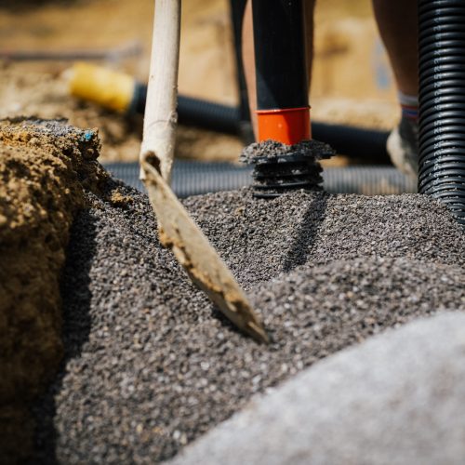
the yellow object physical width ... 0.13 metres.
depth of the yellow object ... 3.72 metres.
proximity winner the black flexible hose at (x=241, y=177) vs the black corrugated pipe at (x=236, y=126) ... The black flexible hose.
